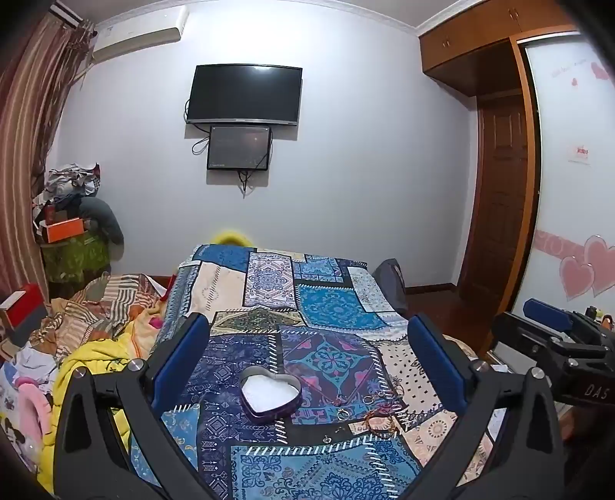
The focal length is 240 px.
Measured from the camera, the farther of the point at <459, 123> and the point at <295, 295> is the point at <459, 123>.
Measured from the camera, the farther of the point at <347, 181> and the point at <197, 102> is the point at <347, 181>.
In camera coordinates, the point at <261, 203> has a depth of 1.53 meters.
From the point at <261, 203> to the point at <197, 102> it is 0.83 meters.
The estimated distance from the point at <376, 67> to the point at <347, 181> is 1.00 meters.
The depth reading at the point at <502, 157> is 1.42 meters.
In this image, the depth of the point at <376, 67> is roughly 1.40 meters.
